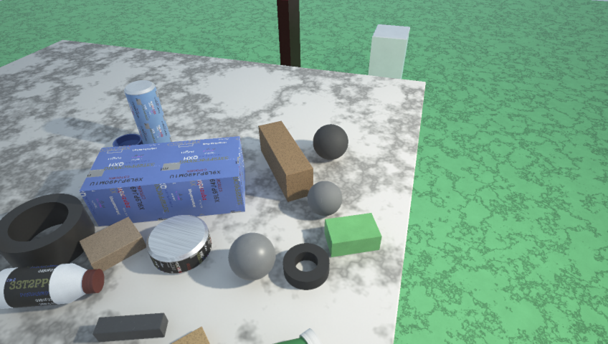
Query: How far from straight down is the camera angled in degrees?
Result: 50
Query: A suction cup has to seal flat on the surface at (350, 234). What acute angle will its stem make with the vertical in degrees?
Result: 0
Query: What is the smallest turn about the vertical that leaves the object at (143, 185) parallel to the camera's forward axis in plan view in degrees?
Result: 83
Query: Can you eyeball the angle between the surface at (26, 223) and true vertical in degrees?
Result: 0
